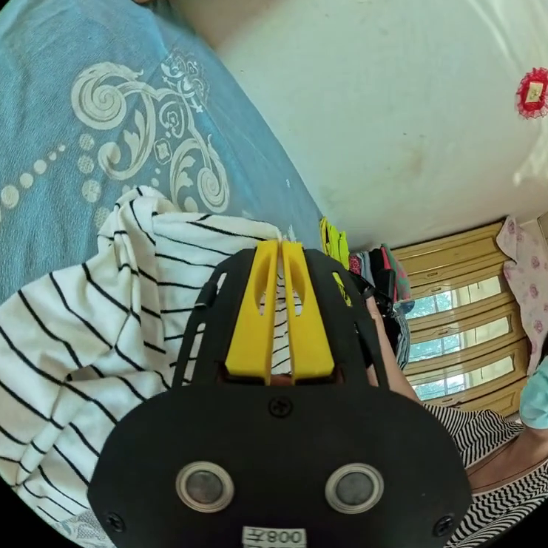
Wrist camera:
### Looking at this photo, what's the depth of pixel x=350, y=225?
About 177.7 cm

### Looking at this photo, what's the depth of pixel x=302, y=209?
About 97.4 cm

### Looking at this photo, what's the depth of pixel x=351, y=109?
About 67.8 cm

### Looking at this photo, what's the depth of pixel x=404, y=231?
About 201.3 cm

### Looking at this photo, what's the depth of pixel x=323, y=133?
About 81.2 cm

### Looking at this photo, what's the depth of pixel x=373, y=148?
About 89.9 cm

